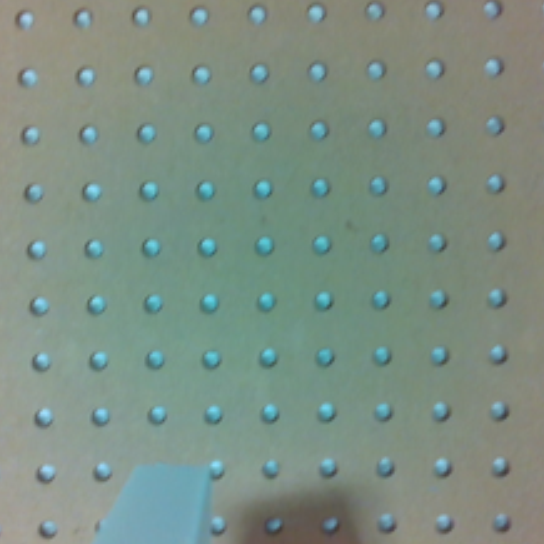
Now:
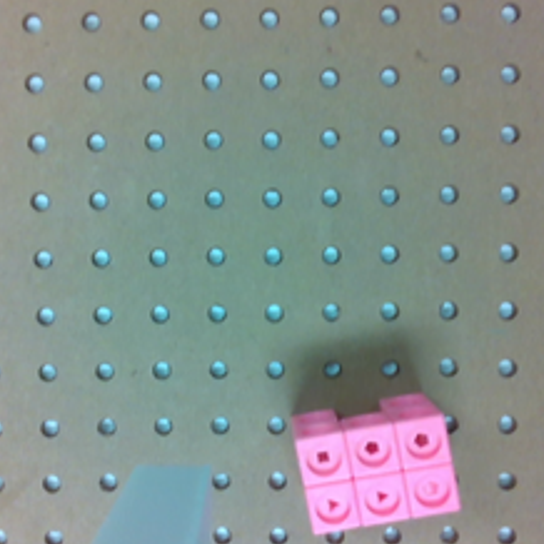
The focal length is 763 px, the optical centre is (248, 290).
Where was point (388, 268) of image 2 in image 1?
[325, 426]
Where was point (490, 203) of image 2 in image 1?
[422, 364]
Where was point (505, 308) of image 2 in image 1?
[440, 464]
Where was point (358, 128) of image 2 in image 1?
[293, 293]
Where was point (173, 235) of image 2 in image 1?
[116, 396]
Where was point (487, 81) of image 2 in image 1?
[416, 248]
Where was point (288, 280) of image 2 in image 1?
[228, 439]
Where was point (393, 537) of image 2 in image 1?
out of view
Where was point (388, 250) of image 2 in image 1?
[325, 409]
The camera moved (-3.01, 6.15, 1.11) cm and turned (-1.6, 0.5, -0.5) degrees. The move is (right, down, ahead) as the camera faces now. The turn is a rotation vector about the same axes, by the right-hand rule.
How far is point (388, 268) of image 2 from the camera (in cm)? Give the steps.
In image 1: (325, 426)
Lens distortion: small
Corrected for the turn = (325, 426) rotated by (1.6, -0.5, 0.5) degrees = (317, 405)
Disparity in y = 405 - 268 = 137 px
Pixels from centre = 405 - 290 = 115 px
Depth = (focal length * move down - pixels from centre * move ahead) / disparity = (763 * 6.15 - 115 * 1.11) / 137 = (4692.45 - 127.65) / 137 = 4564.8 / 137 = 33.3 cm
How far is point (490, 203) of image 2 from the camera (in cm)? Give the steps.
In image 1: (422, 364)
Lens distortion: small
Corrected for the turn = (422, 364) rotated by (1.6, -0.5, 0.5) degrees = (414, 344)
Disparity in y = 344 - 203 = 141 px
Pixels from centre = 344 - 290 = 54 px
Depth = (focal length * move down - pixels from centre * move ahead) / disparity = (763 * 6.15 - 54 * 1.11) / 141 = (4692.45 - 59.94) / 141 = 4632.51 / 141 = 32.9 cm
